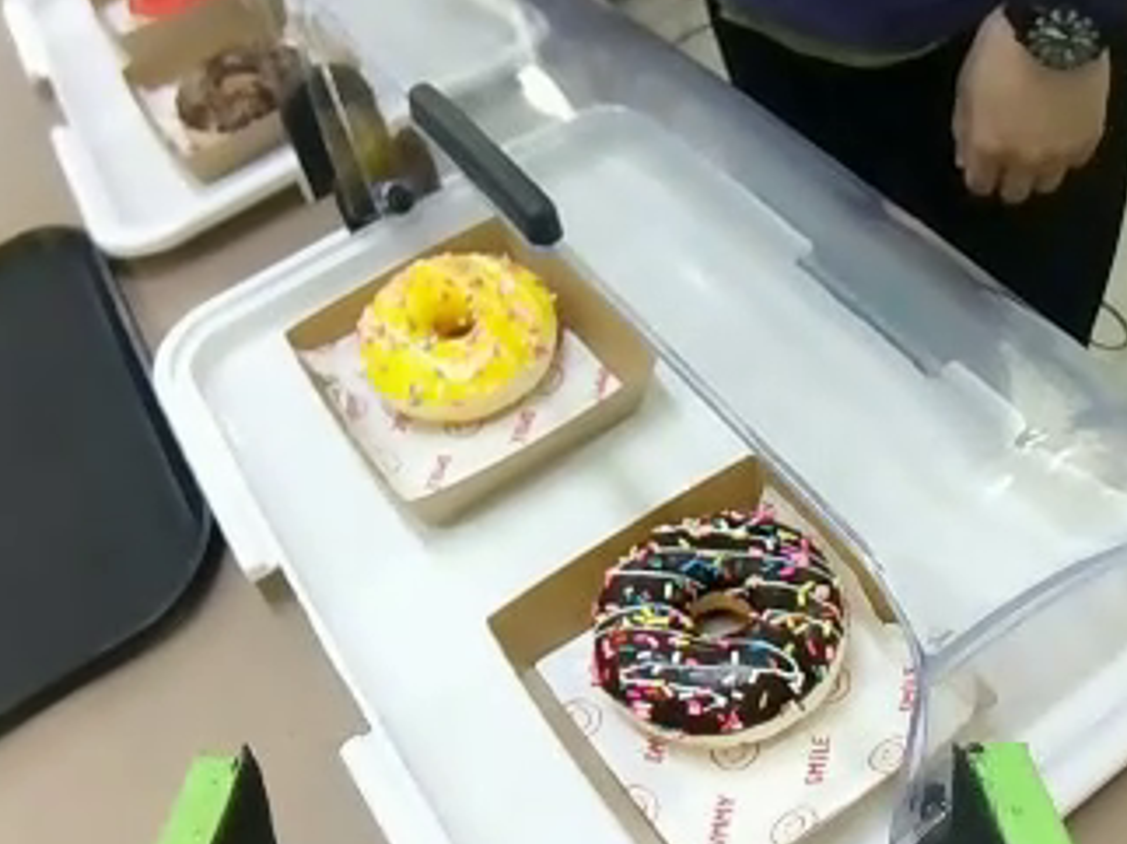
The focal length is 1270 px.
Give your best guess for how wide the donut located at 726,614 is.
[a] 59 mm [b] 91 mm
b
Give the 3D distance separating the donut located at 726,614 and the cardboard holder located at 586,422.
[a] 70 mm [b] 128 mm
b
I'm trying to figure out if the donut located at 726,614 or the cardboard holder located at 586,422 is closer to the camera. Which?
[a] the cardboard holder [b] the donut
b
